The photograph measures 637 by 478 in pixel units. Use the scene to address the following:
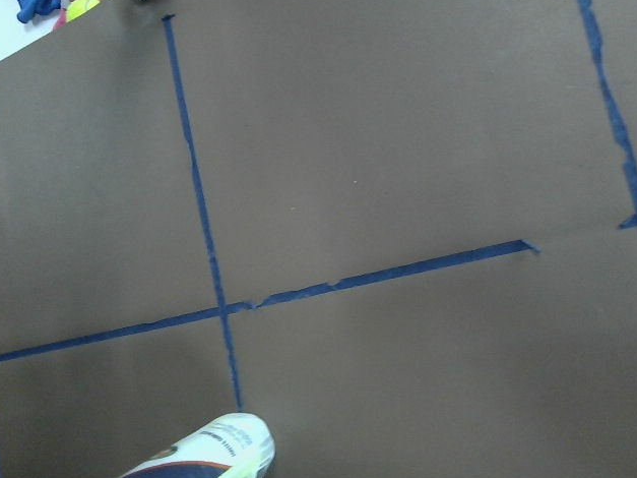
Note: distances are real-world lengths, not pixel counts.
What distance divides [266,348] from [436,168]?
24.6cm

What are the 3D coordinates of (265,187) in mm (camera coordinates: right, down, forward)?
(-55, -53, 488)

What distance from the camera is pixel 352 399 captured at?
1.478 ft

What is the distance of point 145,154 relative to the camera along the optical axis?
54.6 cm

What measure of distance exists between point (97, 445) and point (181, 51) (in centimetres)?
47.7

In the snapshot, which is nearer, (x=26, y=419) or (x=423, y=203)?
(x=423, y=203)

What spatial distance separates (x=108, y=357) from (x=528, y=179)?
0.499 metres

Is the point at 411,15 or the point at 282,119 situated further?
the point at 282,119

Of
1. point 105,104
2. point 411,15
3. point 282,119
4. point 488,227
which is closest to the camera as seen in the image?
point 488,227

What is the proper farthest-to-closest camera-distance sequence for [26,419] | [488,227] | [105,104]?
1. [26,419]
2. [105,104]
3. [488,227]

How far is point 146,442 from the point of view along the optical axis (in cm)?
54.0

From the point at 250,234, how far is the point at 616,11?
1.240 feet

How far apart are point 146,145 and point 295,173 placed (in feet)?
0.635

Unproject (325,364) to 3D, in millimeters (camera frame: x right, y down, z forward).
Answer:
(7, 123, 461)

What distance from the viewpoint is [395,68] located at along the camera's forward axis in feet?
1.445

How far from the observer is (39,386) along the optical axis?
0.605m

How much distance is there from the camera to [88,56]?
1.909ft

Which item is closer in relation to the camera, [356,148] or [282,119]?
[356,148]

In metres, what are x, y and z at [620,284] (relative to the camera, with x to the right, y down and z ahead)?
(0.239, 0.036, 0.372)

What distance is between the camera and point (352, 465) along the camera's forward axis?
1.474 feet

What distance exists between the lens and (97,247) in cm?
57.2

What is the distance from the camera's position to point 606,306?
1.231 feet

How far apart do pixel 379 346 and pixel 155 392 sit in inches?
10.64
